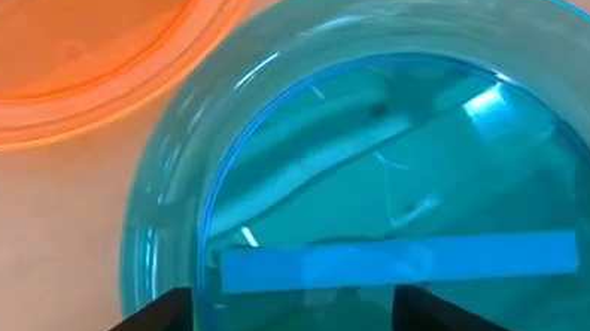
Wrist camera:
Query: Please estimate how far the orange plate near <12, 45> lies ahead of the gripper tips along its pointing axis. Answer in a sentence.
Result: The forward distance from the fingertips along the tool axis to the orange plate near <12, 45> is 0.051 m.
Query: am i left of the orange plate near <12, 45>
Return a boolean.
Result: False
Query: What is the vertical displacement of the orange plate near <12, 45> from the gripper axis in the gripper's own frame? Answer in a sentence.
Result: In the wrist view, the vertical jog that puts the tool tip in line with the orange plate near <12, 45> is 0.058 m up.
